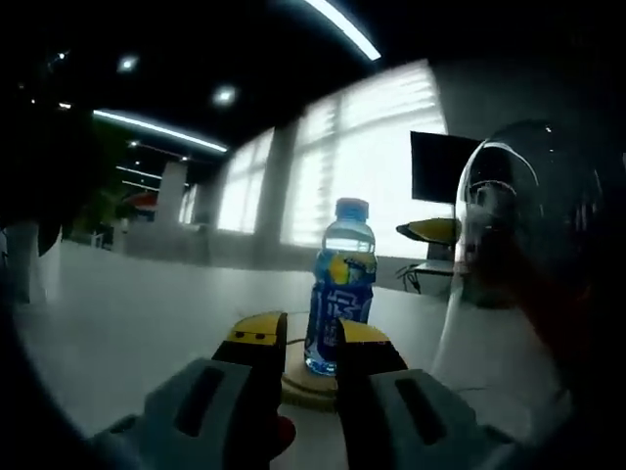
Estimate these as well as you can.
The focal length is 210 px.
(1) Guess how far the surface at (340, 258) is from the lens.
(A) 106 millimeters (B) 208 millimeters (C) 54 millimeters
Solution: B
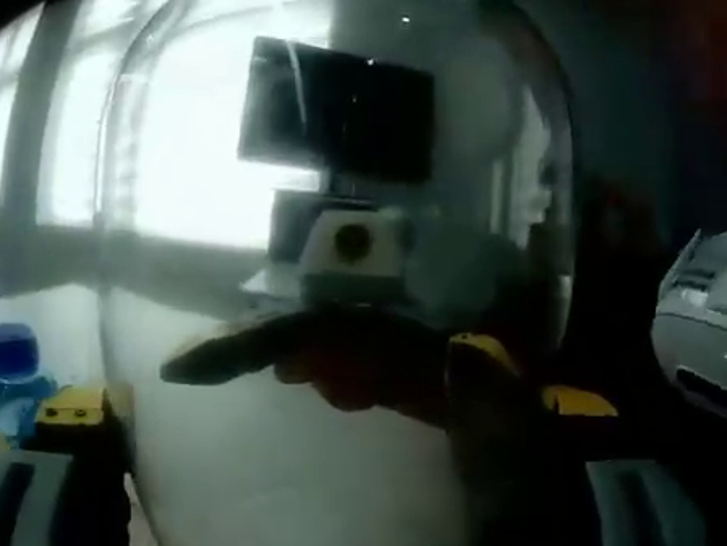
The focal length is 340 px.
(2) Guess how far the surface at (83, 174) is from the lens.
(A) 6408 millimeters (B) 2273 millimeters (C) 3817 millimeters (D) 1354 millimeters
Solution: D
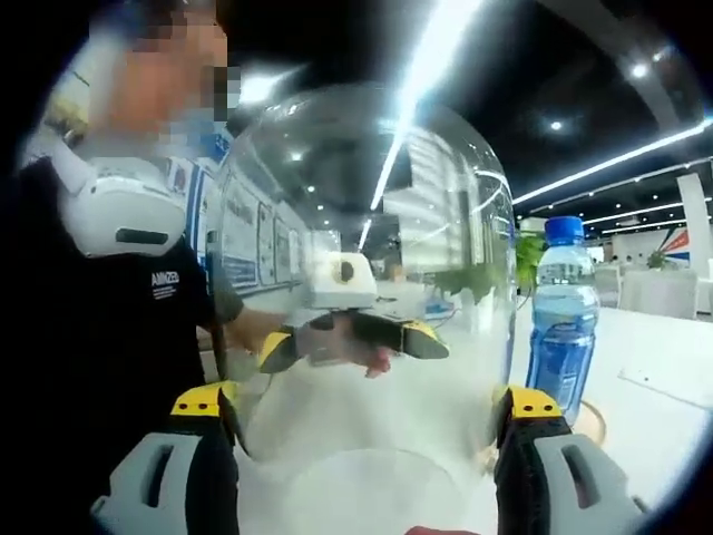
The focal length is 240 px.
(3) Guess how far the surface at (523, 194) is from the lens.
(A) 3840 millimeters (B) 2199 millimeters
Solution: A
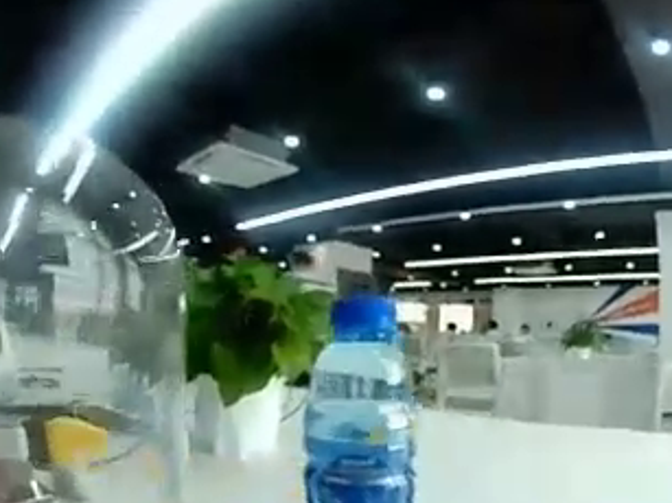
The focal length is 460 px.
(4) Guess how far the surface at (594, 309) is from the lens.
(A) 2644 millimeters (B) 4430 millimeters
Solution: B
